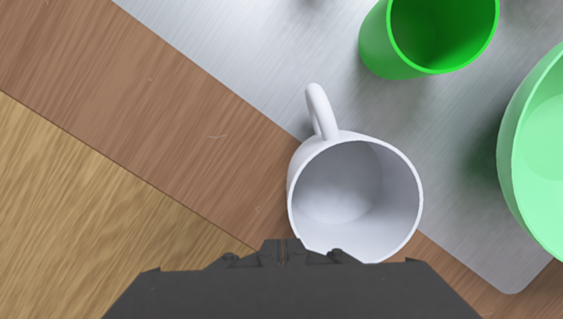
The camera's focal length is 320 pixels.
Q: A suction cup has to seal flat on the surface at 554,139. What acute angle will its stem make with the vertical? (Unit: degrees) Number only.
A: 0
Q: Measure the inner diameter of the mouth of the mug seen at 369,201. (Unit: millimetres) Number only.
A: 73
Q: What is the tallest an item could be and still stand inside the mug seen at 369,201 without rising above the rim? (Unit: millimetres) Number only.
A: 60
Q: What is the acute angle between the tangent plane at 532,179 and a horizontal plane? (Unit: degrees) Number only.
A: 32
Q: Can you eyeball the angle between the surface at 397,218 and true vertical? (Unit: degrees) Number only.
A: 0
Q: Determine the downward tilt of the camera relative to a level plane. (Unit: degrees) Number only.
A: 80
